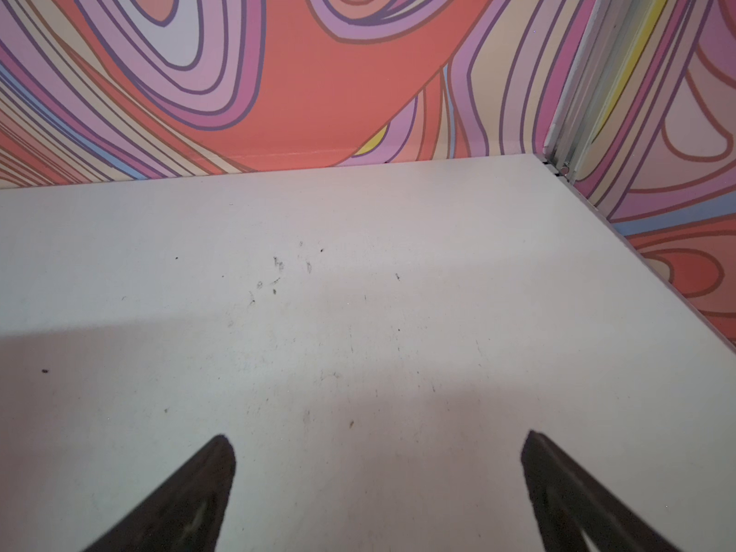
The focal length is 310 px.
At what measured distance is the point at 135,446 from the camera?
0.169 metres

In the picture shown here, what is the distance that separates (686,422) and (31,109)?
0.630 metres

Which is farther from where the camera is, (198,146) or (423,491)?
(198,146)

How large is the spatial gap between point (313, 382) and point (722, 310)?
0.343 meters

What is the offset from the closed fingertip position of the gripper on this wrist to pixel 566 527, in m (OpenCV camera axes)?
(0.050, 0.010, -0.017)

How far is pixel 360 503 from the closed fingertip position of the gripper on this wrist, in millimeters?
75

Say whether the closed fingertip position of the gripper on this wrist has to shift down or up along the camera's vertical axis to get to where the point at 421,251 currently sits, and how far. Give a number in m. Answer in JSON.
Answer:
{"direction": "up", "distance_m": 0.070}

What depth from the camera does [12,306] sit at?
0.790ft

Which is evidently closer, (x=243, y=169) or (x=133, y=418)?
(x=133, y=418)

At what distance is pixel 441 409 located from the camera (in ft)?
0.582

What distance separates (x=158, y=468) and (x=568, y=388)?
0.757ft

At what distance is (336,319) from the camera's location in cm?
22.3

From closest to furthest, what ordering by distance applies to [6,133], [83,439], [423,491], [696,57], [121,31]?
1. [423,491]
2. [83,439]
3. [696,57]
4. [121,31]
5. [6,133]

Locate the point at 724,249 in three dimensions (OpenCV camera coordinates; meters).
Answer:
(0.297, -0.021, 0.252)

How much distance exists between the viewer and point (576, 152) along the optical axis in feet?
1.309

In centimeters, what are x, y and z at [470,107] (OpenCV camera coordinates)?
(12.9, -19.8, 38.3)

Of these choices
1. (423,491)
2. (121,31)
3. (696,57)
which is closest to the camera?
(423,491)

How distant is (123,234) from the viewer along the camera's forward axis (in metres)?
0.298

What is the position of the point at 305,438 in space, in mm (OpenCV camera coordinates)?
(-34, 83, 169)

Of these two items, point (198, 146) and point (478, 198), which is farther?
point (198, 146)

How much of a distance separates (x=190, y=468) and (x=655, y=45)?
470 millimetres

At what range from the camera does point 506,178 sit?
1.144 feet

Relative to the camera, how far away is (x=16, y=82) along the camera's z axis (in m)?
0.333

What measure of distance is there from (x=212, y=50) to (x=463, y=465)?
415 mm

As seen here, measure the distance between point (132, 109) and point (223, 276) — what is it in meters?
0.254

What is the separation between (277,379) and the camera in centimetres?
19.3

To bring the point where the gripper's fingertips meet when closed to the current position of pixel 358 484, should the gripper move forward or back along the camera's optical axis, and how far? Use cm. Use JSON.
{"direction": "forward", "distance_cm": 5.9}
